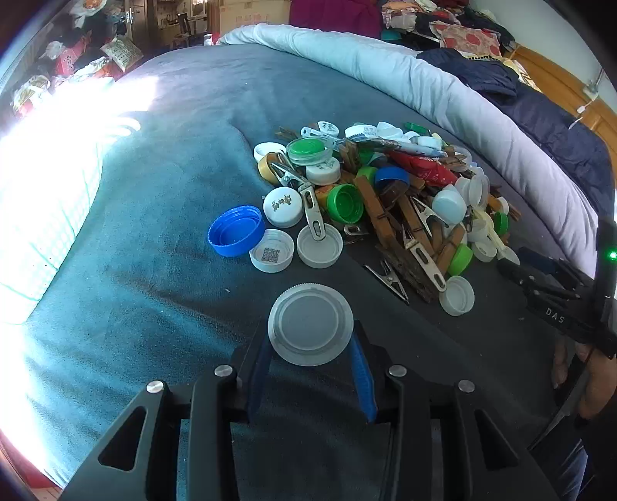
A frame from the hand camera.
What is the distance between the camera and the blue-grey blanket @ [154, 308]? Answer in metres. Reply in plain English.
The estimated depth of the blue-grey blanket @ [154, 308] from the camera is 0.123 metres.

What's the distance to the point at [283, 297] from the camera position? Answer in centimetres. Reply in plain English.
The distance between the lens and the point at [283, 297] is 10.7 centimetres.

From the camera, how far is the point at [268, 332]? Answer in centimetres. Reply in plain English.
From where the picture was taken, the point at [268, 332] is about 10.4 centimetres away.

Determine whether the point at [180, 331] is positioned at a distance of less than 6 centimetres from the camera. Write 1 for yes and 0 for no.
0

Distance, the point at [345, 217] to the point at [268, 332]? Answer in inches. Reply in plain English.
The point at [345, 217] and the point at [268, 332] are 3.7 inches apart.

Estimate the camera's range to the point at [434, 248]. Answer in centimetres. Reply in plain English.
The z-distance from the camera to the point at [434, 248] is 16.5 centimetres.

